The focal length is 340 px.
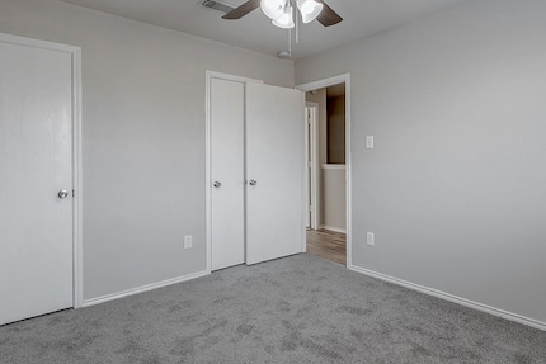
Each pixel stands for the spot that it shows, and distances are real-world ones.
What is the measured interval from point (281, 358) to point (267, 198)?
202cm

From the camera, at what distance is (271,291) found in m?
3.04

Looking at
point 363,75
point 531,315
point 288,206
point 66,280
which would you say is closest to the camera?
point 531,315

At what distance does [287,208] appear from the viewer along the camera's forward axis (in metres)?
4.05

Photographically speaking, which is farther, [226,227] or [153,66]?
[226,227]

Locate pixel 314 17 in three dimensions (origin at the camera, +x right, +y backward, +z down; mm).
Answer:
(235, -1825, -928)

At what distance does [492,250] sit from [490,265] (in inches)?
4.5

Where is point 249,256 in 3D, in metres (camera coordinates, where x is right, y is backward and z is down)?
(-0.24, -3.75, 0.78)

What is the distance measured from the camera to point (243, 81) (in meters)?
3.68

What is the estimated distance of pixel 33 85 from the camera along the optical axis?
2556 millimetres

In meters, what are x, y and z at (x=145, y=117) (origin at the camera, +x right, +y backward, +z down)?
(-1.12, -3.07, -0.59)

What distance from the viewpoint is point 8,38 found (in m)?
2.45

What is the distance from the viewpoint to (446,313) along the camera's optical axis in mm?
2517

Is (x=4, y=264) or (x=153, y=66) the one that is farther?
(x=153, y=66)

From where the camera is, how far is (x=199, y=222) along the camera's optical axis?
11.3ft

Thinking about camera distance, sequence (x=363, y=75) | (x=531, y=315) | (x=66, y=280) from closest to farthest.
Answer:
(x=531, y=315) < (x=66, y=280) < (x=363, y=75)

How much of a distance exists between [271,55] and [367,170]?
69.7 inches

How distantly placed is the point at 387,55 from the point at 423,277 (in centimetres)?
202

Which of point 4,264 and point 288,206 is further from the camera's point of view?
point 288,206

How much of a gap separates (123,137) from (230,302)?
164cm

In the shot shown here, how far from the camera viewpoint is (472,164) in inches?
99.5

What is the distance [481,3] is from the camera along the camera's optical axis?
235 centimetres

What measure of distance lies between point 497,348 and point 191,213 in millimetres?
2614
